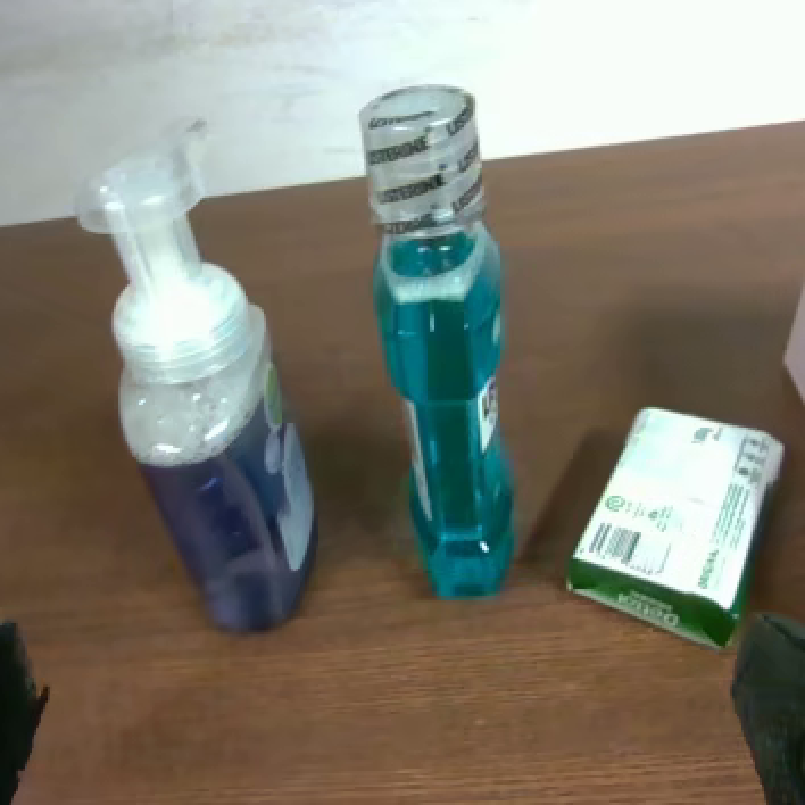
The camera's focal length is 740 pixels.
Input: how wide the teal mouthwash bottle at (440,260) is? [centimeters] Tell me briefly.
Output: The teal mouthwash bottle at (440,260) measures 3.4 centimeters across.
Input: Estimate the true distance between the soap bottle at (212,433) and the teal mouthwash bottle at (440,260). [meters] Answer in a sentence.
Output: The direct distance between the soap bottle at (212,433) and the teal mouthwash bottle at (440,260) works out to 0.084 meters.
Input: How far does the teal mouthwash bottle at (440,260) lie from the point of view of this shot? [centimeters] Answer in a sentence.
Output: The teal mouthwash bottle at (440,260) is at a depth of 20.0 centimeters.
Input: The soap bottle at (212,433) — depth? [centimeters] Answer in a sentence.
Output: From the viewpoint of this photo, the soap bottle at (212,433) is 22.0 centimeters away.
